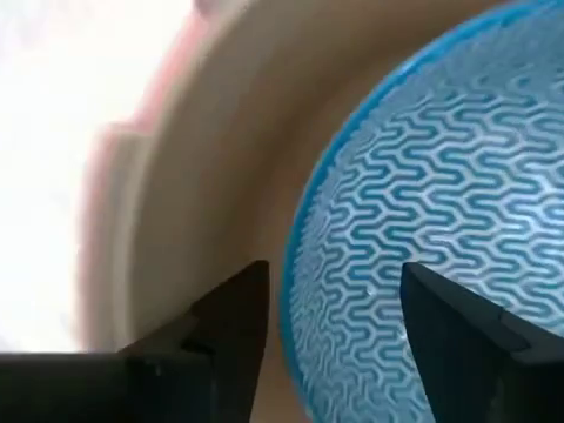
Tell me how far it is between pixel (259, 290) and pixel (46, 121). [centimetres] ~11.5 centimetres
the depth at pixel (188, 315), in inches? Depth: 2.8 inches.
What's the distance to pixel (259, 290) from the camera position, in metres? About 0.088 metres.
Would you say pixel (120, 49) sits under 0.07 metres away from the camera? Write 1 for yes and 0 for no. 0
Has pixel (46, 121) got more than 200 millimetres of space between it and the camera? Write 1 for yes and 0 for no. 0
